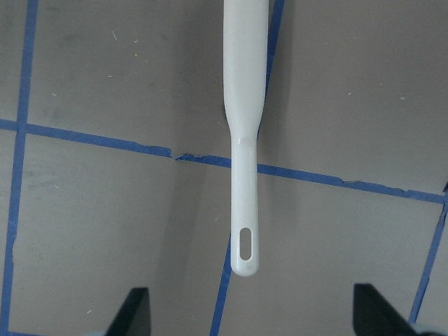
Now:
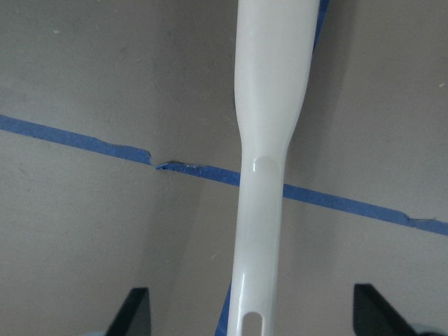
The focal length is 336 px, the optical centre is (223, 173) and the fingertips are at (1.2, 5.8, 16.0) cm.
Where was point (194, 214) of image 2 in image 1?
[201, 190]
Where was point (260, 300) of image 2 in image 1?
[248, 220]
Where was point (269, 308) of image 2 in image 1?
[254, 225]
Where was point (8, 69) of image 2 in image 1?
[78, 101]
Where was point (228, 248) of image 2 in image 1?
[226, 212]
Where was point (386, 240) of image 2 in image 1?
[330, 197]
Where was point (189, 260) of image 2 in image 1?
[200, 223]
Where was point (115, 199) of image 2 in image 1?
[148, 183]
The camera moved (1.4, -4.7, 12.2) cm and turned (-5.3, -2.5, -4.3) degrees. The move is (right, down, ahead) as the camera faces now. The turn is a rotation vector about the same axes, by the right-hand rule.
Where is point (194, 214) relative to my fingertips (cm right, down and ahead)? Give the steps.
Same point in image 1: (201, 190)
Lens distortion: small
Without the rotation = (201, 190) rotated by (5.3, 2.5, 4.3) degrees = (216, 158)
Disparity in y = 158 - 214 = -56 px
Pixels from centre = 158 - 173 = -15 px
Depth = (focal length · move down - pixels from centre · move ahead) / disparity = (336 · (-4.7) - (-15) · 12.2) / (-56) = (-1579.2 - (-183)) / (-56) = -1396.2 / (-56) = 24.9 cm
Right of the camera = (x - centre x) · depth / focal length = (194 - 223) · 24.9 / 336 = -2.1 cm
Down from the camera = (y - centre y) · depth / focal length = (214 - 173) · 24.9 / 336 = 3.0 cm
Offset = (right, down, depth) - fingertips = (-2.1, 3.0, 24.9) - (1.2, 5.8, 16.0) = (-3.3, -2.8, 8.9) cm
Is that point where the fingertips would close? no
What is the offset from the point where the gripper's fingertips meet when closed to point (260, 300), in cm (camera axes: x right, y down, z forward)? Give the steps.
Same point in image 1: (248, 220)
Lens distortion: small
Without the rotation = (248, 220) rotated by (5.3, 2.5, 4.3) degrees = (260, 191)
Disparity in y = 191 - 300 = -109 px
Pixels from centre = 191 - 173 = 18 px
Depth = (focal length · move down - pixels from centre · move ahead) / disparity = (336 · (-4.7) - 18 · 12.2) / (-109) = (-1579.2 - 219.6) / (-109) = -1798.8 / (-109) = 16.5 cm
Right of the camera = (x - centre x) · depth / focal length = (260 - 223) · 16.5 / 336 = 1.8 cm
Down from the camera = (y - centre y) · depth / focal length = (300 - 173) · 16.5 / 336 = 6.2 cm
Offset = (right, down, depth) - fingertips = (1.8, 6.2, 16.5) - (1.2, 5.8, 16.0) = (0.6, 0.4, 0.5) cm
Is that point where the fingertips would close? yes
